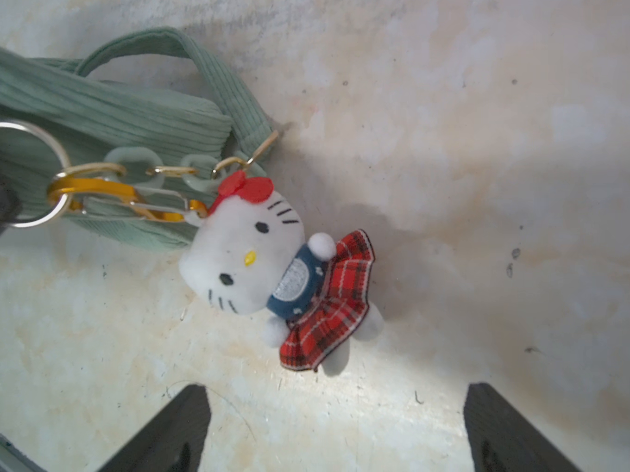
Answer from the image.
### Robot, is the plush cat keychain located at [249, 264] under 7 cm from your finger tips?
Yes.

